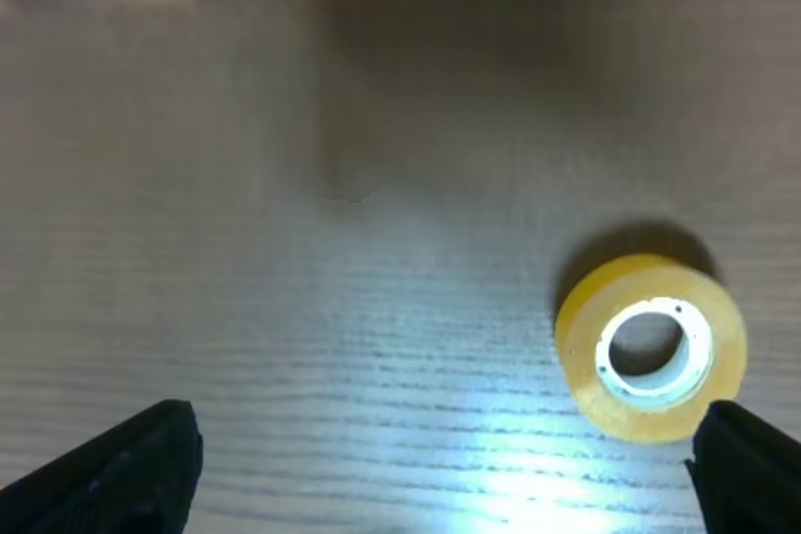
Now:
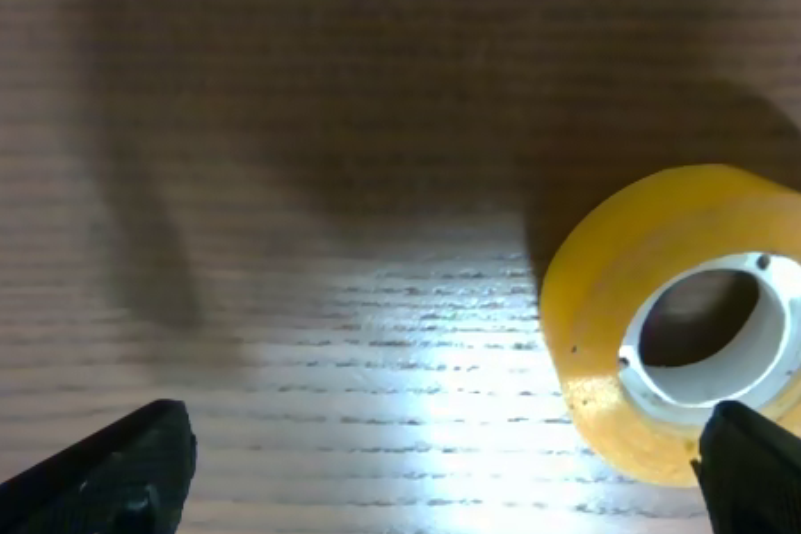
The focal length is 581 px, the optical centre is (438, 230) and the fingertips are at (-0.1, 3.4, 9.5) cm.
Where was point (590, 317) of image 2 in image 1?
[578, 334]
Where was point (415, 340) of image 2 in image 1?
[481, 357]
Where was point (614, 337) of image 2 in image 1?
[592, 345]
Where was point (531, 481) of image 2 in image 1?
[552, 455]
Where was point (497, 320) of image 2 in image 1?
[530, 346]
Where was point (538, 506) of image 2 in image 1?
[558, 474]
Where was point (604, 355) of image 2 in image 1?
[587, 356]
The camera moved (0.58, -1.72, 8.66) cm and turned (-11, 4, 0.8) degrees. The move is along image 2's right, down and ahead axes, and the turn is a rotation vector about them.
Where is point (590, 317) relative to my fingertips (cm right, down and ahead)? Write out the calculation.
Same point in image 1: (578, 334)
Lens distortion: small
Corrected for the turn = (578, 334) rotated by (11, -4, -0.8) degrees = (534, 219)
Disparity in y = 219 − 317 = -98 px
Pixels from centre = 219 − 230 = -11 px
Depth = (focal length × move down − pixels from centre × move ahead) / disparity = (581 × (-1.72) − (-11) × 8.66) / (-98) = (-999.32 − (-95.26)) / (-98) = -904.06 / (-98) = 9.2 cm
Right of the camera = (x − centre x) × depth / focal length = (590 − 438) × 9.2 / 581 = 2.4 cm
Down from the camera = (y − centre y) × depth / focal length = (317 − 230) × 9.2 / 581 = 1.4 cm
Offset = (right, down, depth) − fingertips = (2.4, 1.4, 9.2) − (-0.1, 3.4, 9.5) = (2.5, -2.0, -0.3) cm
Between the fingers? no
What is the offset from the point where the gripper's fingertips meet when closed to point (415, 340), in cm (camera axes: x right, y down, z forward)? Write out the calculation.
Same point in image 1: (481, 357)
Lens distortion: small
Corrected for the turn = (481, 357) rotated by (11, -4, -0.8) degrees = (441, 243)
Disparity in y = 243 − 340 = -97 px
Pixels from centre = 243 − 230 = 13 px
Depth = (focal length × move down − pixels from centre × move ahead) / disparity = (581 × (-1.72) − 13 × 8.66) / (-97) = (-999.32 − 112.58) / (-97) = -1111.9 / (-97) = 11.5 cm
Right of the camera = (x − centre x) × depth / focal length = (415 − 438) × 11.5 / 581 = -0.5 cm
Down from the camera = (y − centre y) × depth / focal length = (340 − 230) × 11.5 / 581 = 2.2 cm
Offset = (right, down, depth) − fingertips = (-0.5, 2.2, 11.5) − (-0.1, 3.4, 9.5) = (-0.4, -1.2, 2.0) cm
Between the fingers? no
